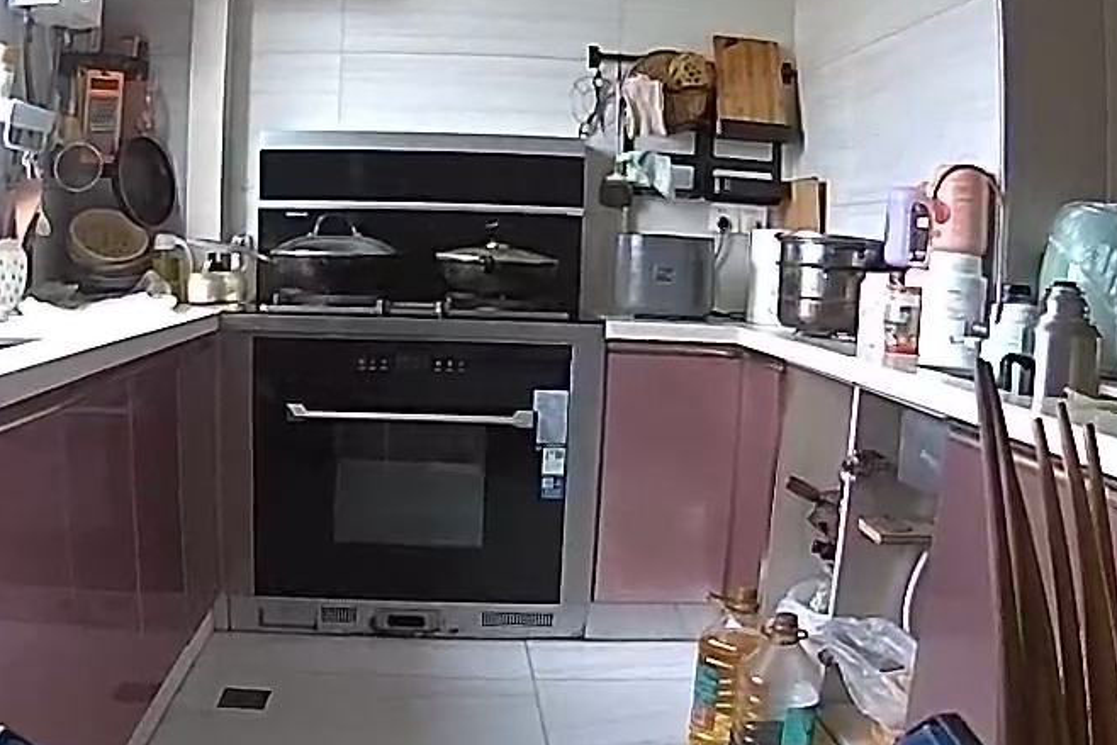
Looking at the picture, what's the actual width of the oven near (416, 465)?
0.87 meters
